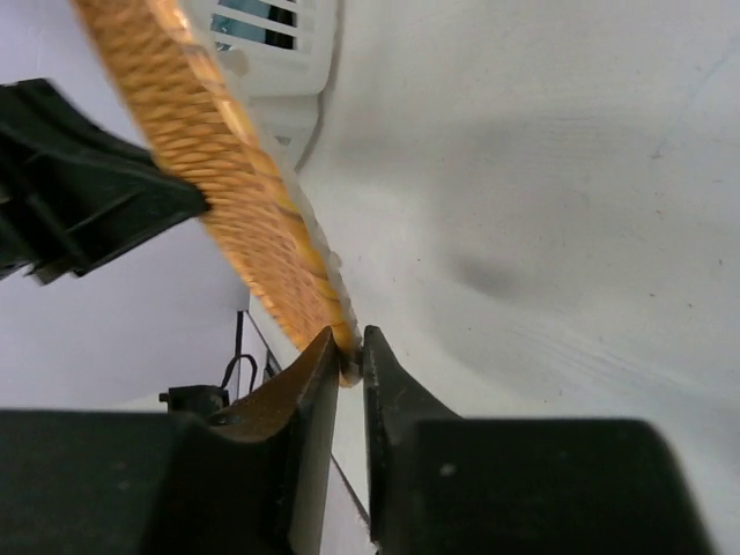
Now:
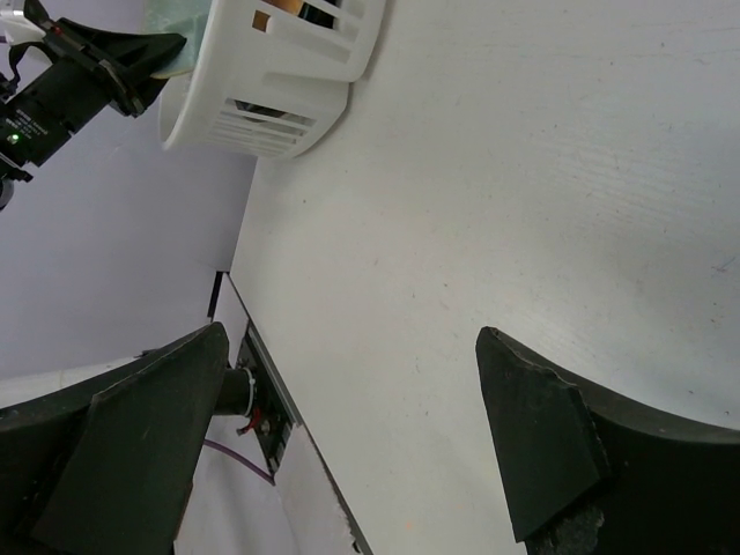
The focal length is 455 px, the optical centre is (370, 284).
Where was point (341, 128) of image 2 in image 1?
[318, 142]
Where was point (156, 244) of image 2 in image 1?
[176, 292]
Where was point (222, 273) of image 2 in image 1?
[242, 312]
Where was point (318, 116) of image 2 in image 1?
[294, 133]
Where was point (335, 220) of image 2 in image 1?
[324, 229]
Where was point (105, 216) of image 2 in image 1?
[125, 272]
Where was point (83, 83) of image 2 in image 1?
moved
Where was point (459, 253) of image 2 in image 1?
[426, 224]
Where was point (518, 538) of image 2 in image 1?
on the gripper
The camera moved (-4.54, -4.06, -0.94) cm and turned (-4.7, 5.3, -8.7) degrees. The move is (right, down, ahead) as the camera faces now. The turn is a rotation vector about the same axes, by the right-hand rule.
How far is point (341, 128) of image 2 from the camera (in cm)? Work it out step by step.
Match in image 1: (318, 142)
Lens distortion: small
Without the rotation = (318, 142) rotated by (4.7, -5.3, 8.7) degrees = (299, 88)
Parallax in x = 299 - 341 = -42 px
Pixels from centre = 299 - 370 = -71 px
Depth = (focal length * move right - pixels from centre * move ahead) / parallax = (455 * (-4.54) - (-71) * (-0.94)) / (-42) = (-2065.7 - 66.74) / (-42) = -2132.44 / (-42) = 50.8 cm
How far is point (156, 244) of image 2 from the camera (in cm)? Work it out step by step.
Match in image 1: (176, 292)
Lens distortion: small
Without the rotation = (176, 292) rotated by (4.7, -5.3, 8.7) degrees = (127, 220)
Parallax in x = 127 - 156 = -29 px
Pixels from centre = 127 - 370 = -243 px
Depth = (focal length * move right - pixels from centre * move ahead) / parallax = (455 * (-4.54) - (-243) * (-0.94)) / (-29) = (-2065.7 - 228.42) / (-29) = -2294.12 / (-29) = 79.1 cm
